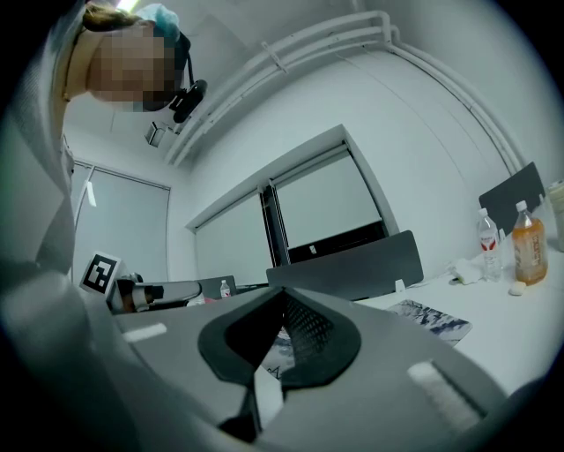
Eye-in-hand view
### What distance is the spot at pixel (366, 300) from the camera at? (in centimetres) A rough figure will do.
The distance from the camera to the spot at pixel (366, 300) is 49 centimetres.

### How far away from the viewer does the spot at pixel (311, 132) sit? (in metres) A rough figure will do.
In camera coordinates, the spot at pixel (311, 132) has a depth of 0.83 metres.

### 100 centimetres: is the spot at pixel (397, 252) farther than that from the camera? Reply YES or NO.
NO

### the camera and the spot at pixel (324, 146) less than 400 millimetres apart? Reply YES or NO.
NO

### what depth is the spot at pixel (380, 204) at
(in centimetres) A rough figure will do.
In this image, the depth of the spot at pixel (380, 204) is roughly 70 centimetres.

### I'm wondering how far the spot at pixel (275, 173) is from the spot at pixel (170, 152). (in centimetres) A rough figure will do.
The actual distance between the spot at pixel (170, 152) and the spot at pixel (275, 173) is close to 174 centimetres.

